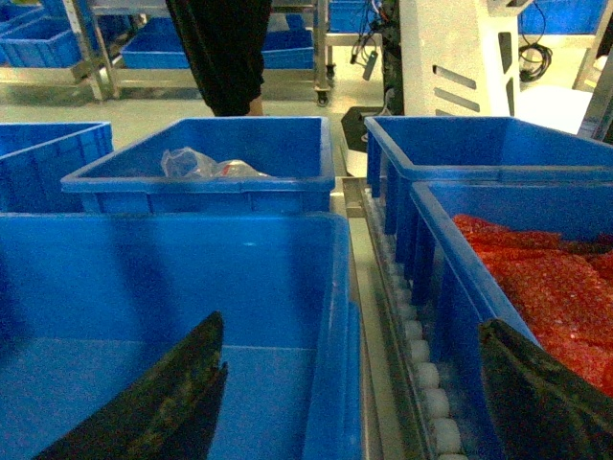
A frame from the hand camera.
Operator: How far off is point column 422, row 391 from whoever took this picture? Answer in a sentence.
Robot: From the viewpoint of this photo, point column 422, row 391 is 403mm away.
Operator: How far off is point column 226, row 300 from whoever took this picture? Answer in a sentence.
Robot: From the viewpoint of this photo, point column 226, row 300 is 403mm away.
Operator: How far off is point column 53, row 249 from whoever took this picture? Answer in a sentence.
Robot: From the viewpoint of this photo, point column 53, row 249 is 392mm away.
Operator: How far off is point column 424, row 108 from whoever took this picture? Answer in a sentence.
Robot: From the viewpoint of this photo, point column 424, row 108 is 1326mm away.
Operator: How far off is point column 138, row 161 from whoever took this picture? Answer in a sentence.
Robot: From the viewpoint of this photo, point column 138, row 161 is 666mm away.
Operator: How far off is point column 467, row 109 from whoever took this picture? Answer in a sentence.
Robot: From the viewpoint of this photo, point column 467, row 109 is 1315mm away.
